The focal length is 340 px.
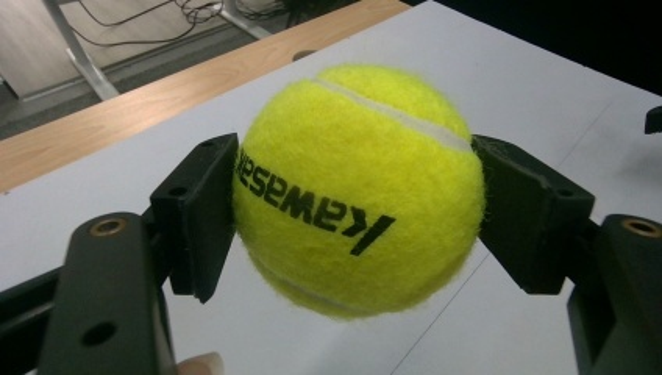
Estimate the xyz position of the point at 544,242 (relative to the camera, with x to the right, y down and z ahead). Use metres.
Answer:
(0.050, 0.013, 0.079)

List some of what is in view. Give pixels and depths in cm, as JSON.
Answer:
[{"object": "held ball", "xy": [355, 191], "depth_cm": 7.9}]

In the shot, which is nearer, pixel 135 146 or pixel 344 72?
pixel 344 72

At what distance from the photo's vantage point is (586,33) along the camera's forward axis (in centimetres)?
79.2

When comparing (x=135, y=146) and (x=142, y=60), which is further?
(x=142, y=60)

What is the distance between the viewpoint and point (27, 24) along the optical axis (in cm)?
177.3

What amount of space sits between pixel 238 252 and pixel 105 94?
1.478m

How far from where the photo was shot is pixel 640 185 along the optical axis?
0.319 m

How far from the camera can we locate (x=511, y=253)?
0.089 meters

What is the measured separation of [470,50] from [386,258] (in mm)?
463

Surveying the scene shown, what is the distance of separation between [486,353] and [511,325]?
0.094 feet

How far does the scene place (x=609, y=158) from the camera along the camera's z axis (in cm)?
33.9

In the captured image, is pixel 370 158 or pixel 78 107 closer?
pixel 370 158

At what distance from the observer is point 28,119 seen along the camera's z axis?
4.316 feet

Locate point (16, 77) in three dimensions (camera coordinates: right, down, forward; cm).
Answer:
(-138.1, -48.4, 148.0)

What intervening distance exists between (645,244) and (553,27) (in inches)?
40.52

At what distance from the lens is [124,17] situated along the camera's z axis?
1883 mm

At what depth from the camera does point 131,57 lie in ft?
5.372
